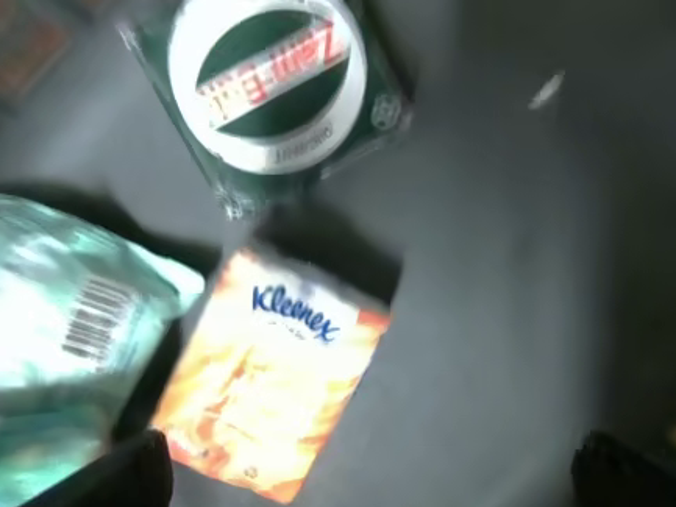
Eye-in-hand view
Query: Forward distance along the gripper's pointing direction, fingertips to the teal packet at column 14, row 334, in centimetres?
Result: 5.4 cm
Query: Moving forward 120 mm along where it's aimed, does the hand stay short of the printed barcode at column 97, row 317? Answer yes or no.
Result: no
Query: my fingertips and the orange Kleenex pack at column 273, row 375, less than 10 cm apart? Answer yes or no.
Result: yes
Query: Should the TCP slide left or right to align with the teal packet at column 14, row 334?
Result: left
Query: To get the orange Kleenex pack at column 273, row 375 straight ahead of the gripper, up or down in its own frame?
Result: down
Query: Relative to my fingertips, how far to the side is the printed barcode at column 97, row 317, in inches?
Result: left 3.2 in
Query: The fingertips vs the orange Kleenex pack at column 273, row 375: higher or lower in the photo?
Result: lower
